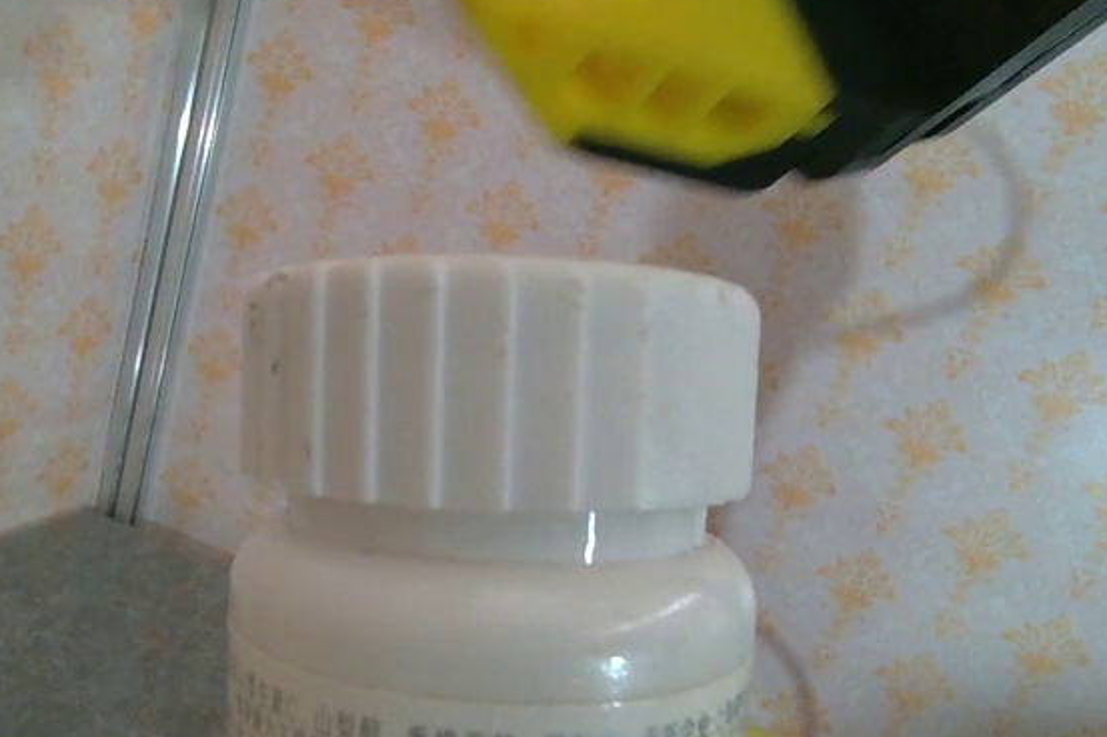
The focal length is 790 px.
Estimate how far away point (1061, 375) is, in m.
0.551
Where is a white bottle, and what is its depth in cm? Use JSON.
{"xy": [491, 617], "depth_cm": 5.6}
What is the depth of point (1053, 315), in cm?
54.6
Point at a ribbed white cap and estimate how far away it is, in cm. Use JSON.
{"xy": [483, 385], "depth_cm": 5.6}
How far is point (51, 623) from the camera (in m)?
0.520
